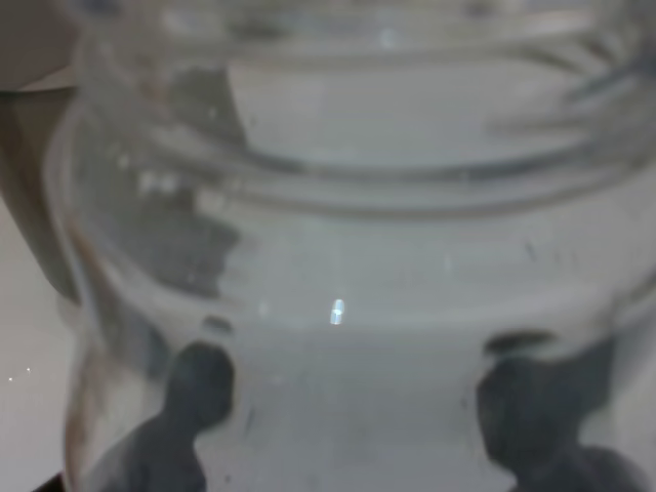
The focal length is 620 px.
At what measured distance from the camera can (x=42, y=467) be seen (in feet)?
0.560

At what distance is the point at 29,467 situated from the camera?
170 mm

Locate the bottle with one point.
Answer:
(338, 257)

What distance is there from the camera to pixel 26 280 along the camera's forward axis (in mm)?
221

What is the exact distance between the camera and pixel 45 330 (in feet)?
0.671

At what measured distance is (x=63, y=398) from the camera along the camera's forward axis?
0.186 m

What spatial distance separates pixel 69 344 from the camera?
200 mm
